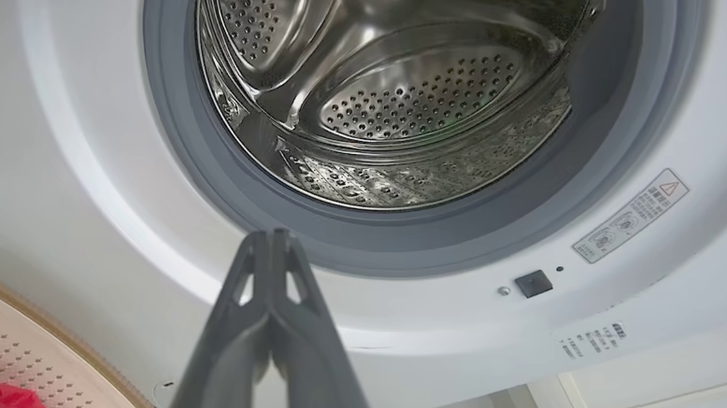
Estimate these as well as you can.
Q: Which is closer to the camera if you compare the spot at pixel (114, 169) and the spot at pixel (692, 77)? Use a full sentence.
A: Between the spot at pixel (114, 169) and the spot at pixel (692, 77), the lens is nearest to the spot at pixel (692, 77).
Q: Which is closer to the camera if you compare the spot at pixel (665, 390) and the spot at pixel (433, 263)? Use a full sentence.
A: Between the spot at pixel (665, 390) and the spot at pixel (433, 263), the lens is nearest to the spot at pixel (433, 263).
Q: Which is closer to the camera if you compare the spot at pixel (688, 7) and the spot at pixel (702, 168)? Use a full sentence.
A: Between the spot at pixel (688, 7) and the spot at pixel (702, 168), the lens is nearest to the spot at pixel (688, 7).
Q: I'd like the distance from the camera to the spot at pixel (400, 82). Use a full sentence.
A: In this image, the depth of the spot at pixel (400, 82) is roughly 713 millimetres.
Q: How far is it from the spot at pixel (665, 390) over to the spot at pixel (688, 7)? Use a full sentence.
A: The distance from the spot at pixel (665, 390) to the spot at pixel (688, 7) is 1934 millimetres.
